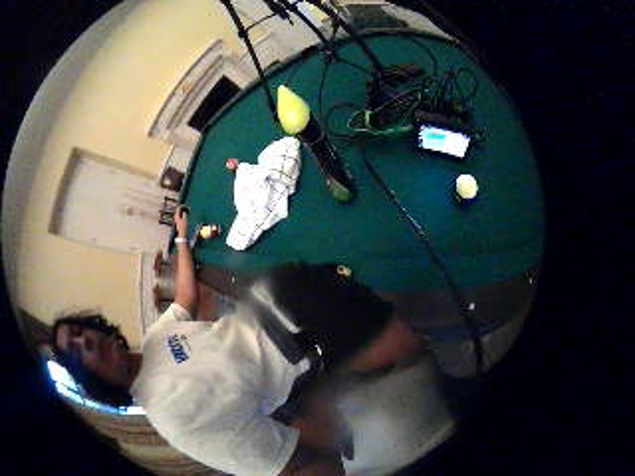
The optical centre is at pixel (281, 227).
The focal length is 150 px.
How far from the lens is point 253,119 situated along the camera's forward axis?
27.89 inches

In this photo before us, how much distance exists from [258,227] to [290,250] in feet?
0.381

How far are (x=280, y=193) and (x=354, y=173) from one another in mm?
196

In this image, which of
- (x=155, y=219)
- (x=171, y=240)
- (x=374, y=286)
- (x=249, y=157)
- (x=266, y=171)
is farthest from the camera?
(x=155, y=219)

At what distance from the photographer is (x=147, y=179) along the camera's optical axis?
86.07 inches

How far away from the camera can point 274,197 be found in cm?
41.8

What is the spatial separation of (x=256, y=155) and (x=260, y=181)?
0.262 meters

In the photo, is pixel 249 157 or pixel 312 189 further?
pixel 249 157

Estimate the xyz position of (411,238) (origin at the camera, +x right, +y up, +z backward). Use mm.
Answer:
(244, -21, -232)

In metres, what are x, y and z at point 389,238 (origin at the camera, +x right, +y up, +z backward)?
(0.210, -0.022, -0.259)

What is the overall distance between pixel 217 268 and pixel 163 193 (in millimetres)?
2915

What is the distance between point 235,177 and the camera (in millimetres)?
649

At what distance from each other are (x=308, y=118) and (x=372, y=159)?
0.238 meters

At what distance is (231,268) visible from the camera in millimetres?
462

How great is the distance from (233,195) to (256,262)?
346mm

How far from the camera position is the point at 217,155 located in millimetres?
876

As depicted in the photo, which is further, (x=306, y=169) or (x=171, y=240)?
(x=171, y=240)

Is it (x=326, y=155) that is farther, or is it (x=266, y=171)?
(x=266, y=171)

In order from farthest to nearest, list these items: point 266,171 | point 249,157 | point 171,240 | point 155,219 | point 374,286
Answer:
point 155,219 → point 171,240 → point 249,157 → point 266,171 → point 374,286

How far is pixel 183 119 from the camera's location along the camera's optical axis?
221.0 cm

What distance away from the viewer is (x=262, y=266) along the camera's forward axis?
38.5 cm

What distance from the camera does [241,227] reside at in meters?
0.490

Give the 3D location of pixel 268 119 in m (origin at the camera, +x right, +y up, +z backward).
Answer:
(-0.058, 0.494, -0.610)
